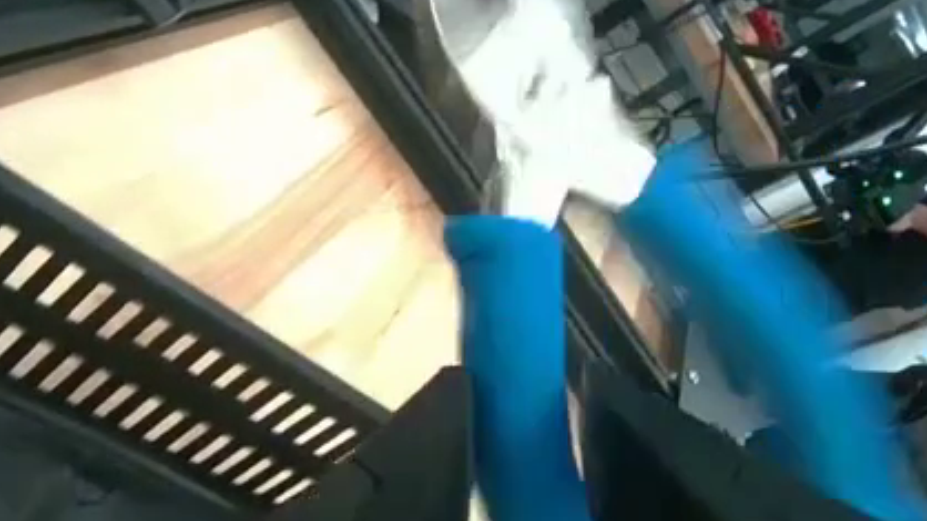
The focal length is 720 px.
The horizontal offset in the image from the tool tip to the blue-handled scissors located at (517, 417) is 0.3 centimeters to the left.
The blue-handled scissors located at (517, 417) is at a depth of 10.3 centimeters.
